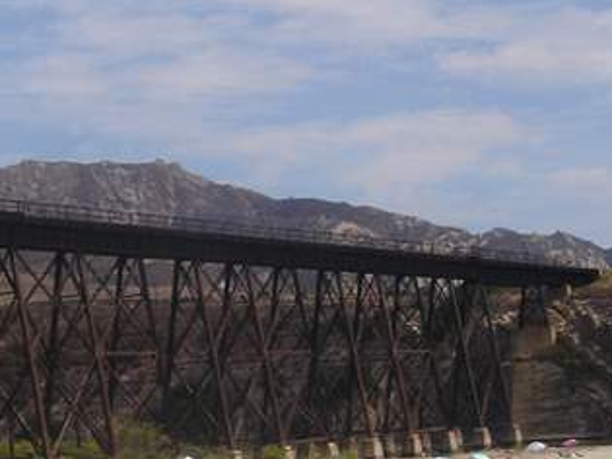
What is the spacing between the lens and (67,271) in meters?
48.0

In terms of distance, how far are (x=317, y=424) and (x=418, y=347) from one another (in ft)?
51.8

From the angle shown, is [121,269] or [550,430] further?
[550,430]

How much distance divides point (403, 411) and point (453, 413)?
5977 mm

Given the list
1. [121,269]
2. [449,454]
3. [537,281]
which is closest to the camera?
[121,269]

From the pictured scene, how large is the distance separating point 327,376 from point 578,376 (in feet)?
43.3

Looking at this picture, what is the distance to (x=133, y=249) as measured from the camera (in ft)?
159

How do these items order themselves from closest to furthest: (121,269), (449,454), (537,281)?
1. (121,269)
2. (449,454)
3. (537,281)

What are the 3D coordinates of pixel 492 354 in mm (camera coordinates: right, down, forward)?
(9432, 6386, 67370)

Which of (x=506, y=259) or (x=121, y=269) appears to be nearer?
(x=121, y=269)

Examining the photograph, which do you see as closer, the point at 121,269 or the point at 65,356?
the point at 121,269

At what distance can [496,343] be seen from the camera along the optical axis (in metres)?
67.9

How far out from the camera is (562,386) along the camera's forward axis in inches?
2720

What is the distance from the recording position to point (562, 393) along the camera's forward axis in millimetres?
68927

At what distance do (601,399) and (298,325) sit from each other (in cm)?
1786

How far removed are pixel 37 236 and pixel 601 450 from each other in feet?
100.0

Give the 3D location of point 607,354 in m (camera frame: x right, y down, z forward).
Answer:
(15.49, 6.51, 68.97)

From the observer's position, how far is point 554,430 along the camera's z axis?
68.5 m

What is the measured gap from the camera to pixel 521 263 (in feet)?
229

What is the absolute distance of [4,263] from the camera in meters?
45.4

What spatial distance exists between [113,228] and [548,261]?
127ft

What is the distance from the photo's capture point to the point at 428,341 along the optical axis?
218 ft

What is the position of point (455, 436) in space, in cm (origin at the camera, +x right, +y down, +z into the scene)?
(705, 979, 6235)
